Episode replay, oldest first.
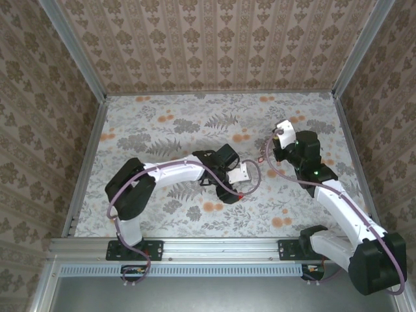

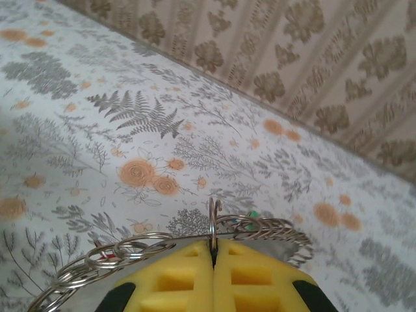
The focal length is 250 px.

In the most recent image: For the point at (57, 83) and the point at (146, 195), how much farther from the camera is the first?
8.2 centimeters

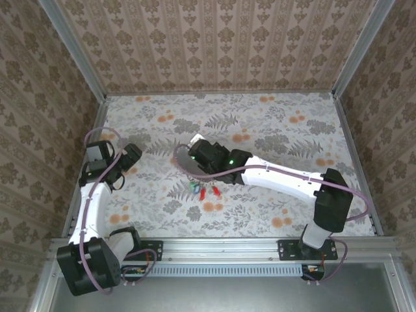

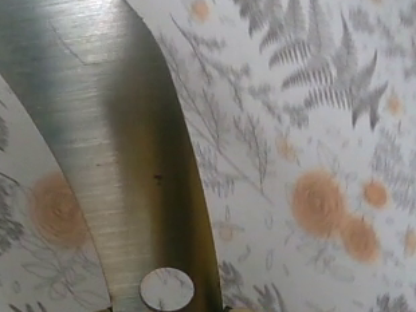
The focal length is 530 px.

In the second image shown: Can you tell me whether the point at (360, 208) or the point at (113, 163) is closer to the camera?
the point at (113, 163)

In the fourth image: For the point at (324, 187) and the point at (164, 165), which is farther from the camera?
the point at (324, 187)

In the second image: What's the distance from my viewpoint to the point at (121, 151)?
35.6 centimeters

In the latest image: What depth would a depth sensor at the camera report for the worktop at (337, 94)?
39.9 centimeters

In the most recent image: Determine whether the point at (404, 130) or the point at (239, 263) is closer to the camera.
the point at (239, 263)

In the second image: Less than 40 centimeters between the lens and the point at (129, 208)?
yes

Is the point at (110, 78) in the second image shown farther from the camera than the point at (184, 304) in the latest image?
yes

